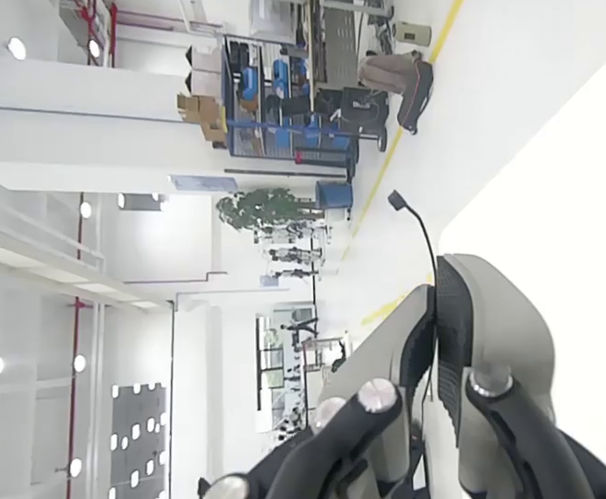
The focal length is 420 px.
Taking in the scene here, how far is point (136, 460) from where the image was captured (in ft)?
23.874

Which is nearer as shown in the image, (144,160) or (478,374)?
(478,374)

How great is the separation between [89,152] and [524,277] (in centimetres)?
547.3

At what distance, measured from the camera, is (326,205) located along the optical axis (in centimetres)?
561.0

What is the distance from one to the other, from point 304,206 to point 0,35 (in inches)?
142.69

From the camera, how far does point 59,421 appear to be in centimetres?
719.7

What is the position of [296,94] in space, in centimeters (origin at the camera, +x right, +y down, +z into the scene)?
(1.2, -162.5, 471.5)

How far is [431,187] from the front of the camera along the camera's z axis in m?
2.720

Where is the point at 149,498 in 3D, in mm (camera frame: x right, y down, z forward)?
(-2208, 3892, 7135)

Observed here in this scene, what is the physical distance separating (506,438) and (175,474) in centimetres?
817.5

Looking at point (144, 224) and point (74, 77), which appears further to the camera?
point (144, 224)

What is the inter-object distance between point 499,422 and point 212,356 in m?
7.687

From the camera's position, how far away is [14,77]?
18.005 ft

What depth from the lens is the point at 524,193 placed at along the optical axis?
1.526 ft

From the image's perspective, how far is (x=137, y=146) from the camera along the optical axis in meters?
5.335

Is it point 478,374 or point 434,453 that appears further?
point 434,453

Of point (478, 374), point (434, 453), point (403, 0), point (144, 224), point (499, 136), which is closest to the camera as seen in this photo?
point (478, 374)

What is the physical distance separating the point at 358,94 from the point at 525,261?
379.7 cm

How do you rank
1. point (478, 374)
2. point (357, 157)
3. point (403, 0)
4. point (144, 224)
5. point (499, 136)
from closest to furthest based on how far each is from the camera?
point (478, 374) → point (499, 136) → point (403, 0) → point (357, 157) → point (144, 224)

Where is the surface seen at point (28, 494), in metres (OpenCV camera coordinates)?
(-3.275, 3.175, 6.363)

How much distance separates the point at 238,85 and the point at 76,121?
5.680 ft

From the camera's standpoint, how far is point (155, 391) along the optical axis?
7518 millimetres

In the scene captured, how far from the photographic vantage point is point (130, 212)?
7500mm
